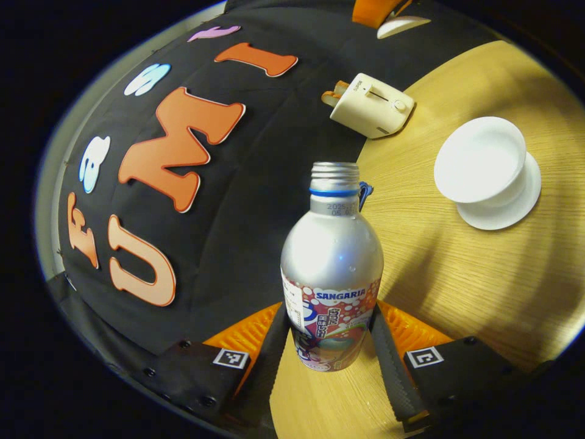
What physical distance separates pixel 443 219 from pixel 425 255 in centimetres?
5.3

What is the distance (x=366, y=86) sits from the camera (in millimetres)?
313

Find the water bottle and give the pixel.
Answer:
(331, 267)

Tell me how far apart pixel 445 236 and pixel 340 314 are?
159 mm

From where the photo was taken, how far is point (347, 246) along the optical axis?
0.088m

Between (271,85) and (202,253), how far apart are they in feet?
2.008

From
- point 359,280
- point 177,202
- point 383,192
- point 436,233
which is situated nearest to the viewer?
point 359,280

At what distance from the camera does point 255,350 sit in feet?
0.249

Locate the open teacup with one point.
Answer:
[480,161]

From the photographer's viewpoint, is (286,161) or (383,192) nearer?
(383,192)

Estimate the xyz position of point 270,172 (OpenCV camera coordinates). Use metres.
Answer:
(-0.066, -0.151, 0.539)

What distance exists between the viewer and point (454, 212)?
0.160 metres

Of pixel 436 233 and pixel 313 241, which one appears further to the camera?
pixel 436 233

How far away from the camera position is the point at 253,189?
53.6cm

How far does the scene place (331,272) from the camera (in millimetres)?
86

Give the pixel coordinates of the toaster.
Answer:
(370, 105)

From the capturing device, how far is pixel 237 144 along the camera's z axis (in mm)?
508

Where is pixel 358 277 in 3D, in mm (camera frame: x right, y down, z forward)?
(31, 32, 86)

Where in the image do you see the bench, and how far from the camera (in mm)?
(485,286), 87 mm

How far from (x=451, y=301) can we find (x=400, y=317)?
7.5cm

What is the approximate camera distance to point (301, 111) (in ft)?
1.679
